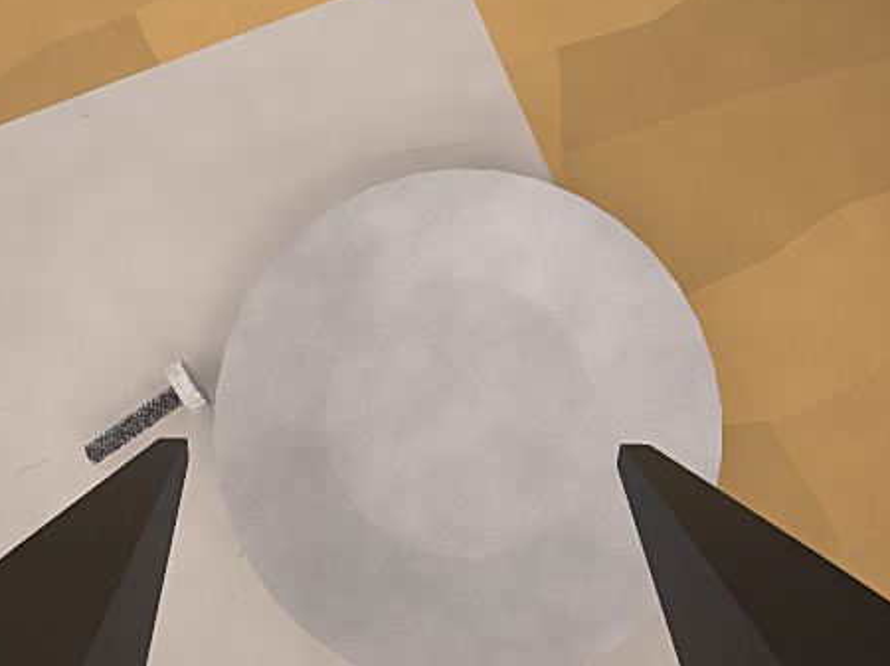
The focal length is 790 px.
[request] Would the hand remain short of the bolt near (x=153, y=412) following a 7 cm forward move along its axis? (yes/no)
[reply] Yes
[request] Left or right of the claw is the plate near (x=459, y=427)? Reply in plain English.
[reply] In this image, the plate near (x=459, y=427) sits on the gripper's right.
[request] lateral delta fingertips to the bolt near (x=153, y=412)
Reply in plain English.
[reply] Lining my fingers up with the bolt near (x=153, y=412) takes a sideways move of 7.8 cm to the left.
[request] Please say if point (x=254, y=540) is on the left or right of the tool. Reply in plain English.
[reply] Relative to my fingers, point (x=254, y=540) is on my left.
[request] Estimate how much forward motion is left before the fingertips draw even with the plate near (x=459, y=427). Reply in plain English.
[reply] The axial distance from the jaws to the plate near (x=459, y=427) is 11.1 cm.
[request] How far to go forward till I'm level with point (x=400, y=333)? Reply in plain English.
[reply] Along the gripper's pointing direction, point (x=400, y=333) lies ahead of the fingertips by 12.7 cm.
